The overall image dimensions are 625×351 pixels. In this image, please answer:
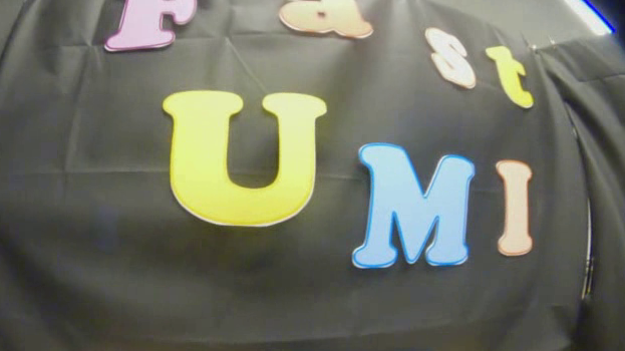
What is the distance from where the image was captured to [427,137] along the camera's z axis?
2.675 ft

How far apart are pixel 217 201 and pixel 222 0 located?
0.622m

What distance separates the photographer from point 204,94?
67.1 cm

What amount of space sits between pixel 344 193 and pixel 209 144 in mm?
315

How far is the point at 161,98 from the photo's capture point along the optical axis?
64.4cm

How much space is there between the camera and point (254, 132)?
2.301ft

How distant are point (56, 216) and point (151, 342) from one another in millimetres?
398

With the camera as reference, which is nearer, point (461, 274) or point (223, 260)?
point (223, 260)

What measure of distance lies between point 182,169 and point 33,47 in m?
0.600

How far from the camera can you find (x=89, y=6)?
2.056 feet

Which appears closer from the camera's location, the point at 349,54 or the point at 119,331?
the point at 119,331

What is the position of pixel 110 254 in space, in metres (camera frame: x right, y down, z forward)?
(-0.415, 0.179, 0.550)

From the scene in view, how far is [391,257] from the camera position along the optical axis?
28.69 inches

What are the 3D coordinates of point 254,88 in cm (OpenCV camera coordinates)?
(-11.9, -22.9, 71.1)

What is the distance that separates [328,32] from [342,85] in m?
0.187

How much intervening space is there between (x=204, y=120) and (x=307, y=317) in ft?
1.777

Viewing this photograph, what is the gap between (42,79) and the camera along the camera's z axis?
1.840ft

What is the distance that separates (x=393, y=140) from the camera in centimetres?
78.4

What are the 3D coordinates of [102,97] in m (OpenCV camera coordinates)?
(-0.452, -0.229, 0.605)

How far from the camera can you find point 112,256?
0.550 m

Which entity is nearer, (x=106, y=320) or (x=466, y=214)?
(x=106, y=320)
